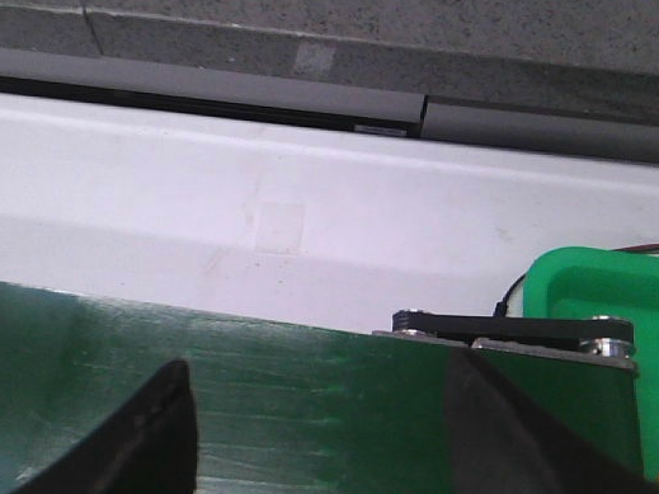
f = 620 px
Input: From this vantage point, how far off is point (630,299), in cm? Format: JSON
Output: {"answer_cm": 38.8}
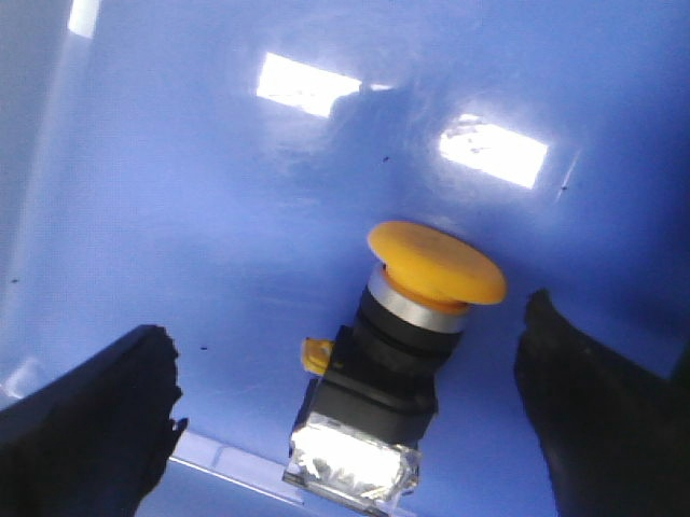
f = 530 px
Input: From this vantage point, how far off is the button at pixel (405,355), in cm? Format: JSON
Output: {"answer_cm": 13.5}
